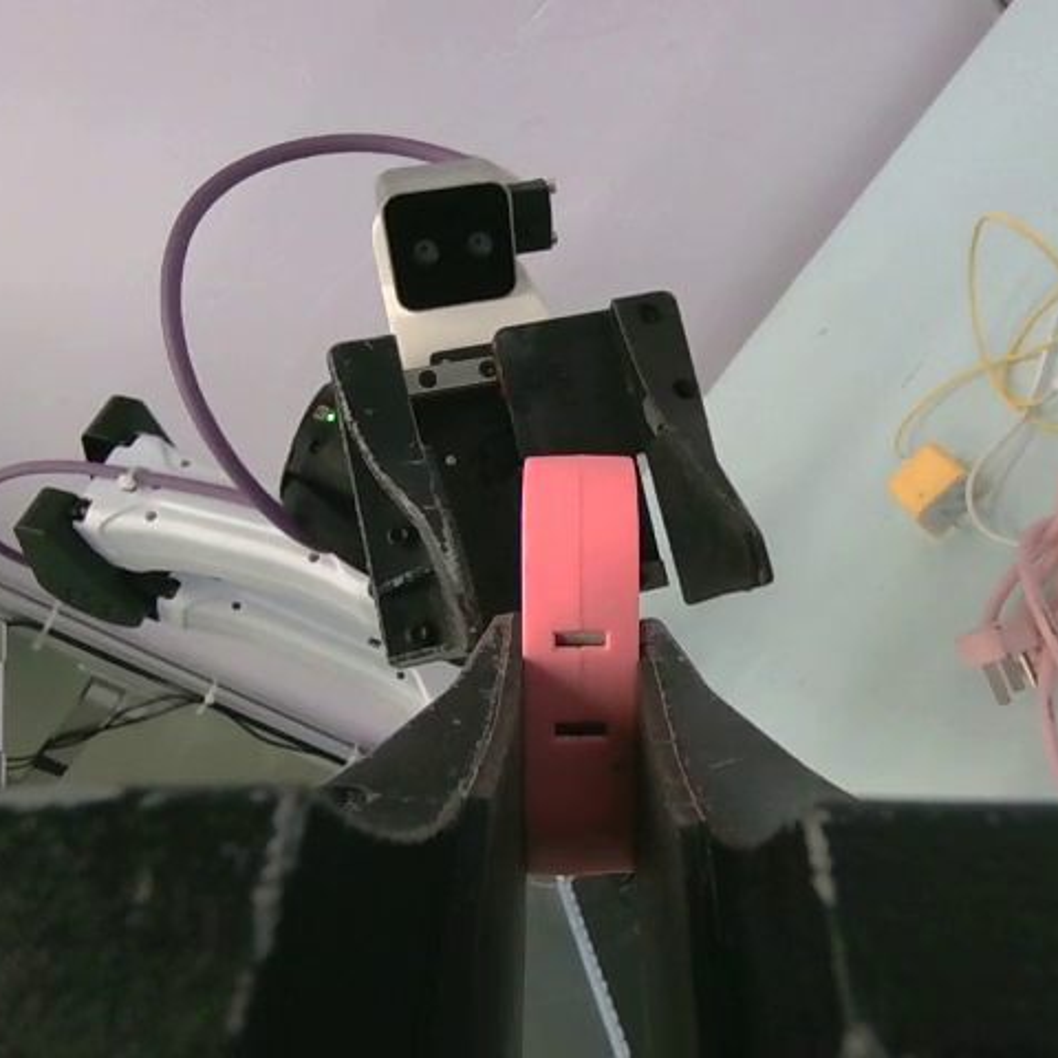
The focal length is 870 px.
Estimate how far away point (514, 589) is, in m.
0.266
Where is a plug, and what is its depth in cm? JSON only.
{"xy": [997, 649], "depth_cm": 39.5}
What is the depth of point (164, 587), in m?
0.498
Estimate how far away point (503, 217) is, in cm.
28.6
